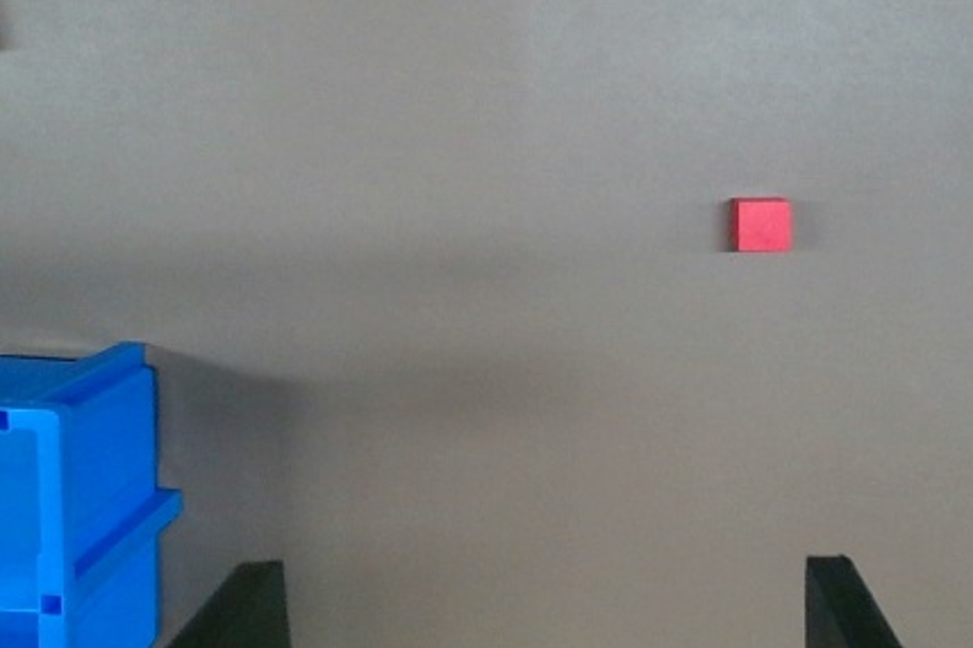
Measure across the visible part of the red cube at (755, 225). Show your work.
Physical size ≈ 3.9 cm
Edge pixels: (733, 225), (789, 225)
Size in the image = 789 − 733 = 56 px
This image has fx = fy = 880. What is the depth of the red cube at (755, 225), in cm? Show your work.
Depth = focal length × physical size / size in the image = 880 × 3.9 / 56 = 61.3 cm
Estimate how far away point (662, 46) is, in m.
0.626
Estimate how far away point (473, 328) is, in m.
0.658
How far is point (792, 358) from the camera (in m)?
0.656
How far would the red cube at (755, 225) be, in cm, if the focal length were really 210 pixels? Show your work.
Depth = focal length × physical size / size in the image = 210 × 3.9 / 56 = 14.6 cm
